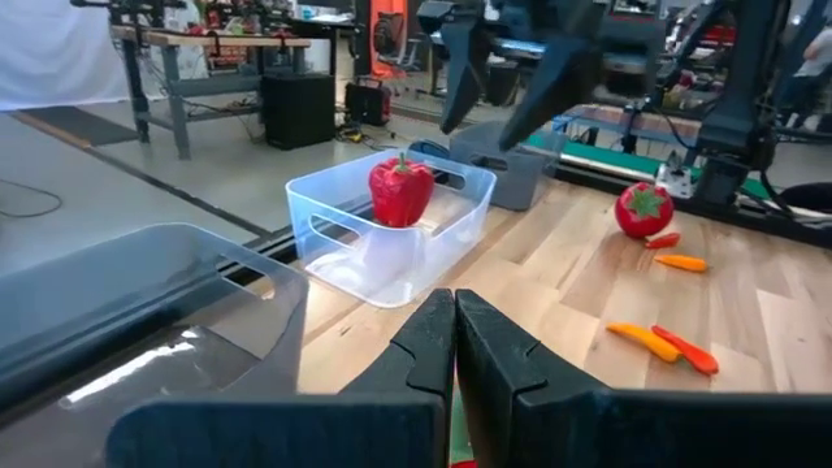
Q: How broad is the round red tomato at pixel (645, 202)?
(1) 42 millimetres
(2) 66 millimetres
A: (2) 66 millimetres
Q: Give me the depth of the red pepper at pixel (399, 176).
(1) 247 millimetres
(2) 462 millimetres
A: (2) 462 millimetres
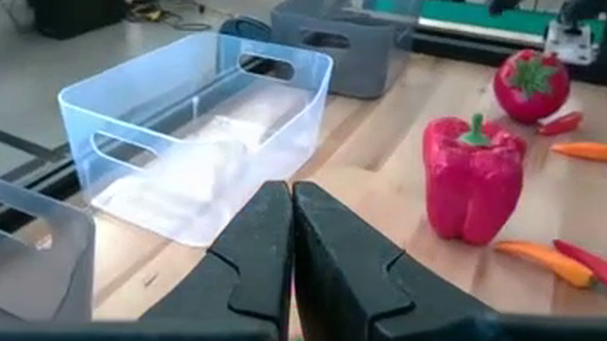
Q: How broad is the red pepper at pixel (472, 152)?
(1) 25 millimetres
(2) 55 millimetres
A: (2) 55 millimetres
Q: Give me the depth of the round red tomato.
(1) 515 millimetres
(2) 1037 millimetres
(3) 4210 millimetres
(4) 2090 millimetres
A: (1) 515 millimetres
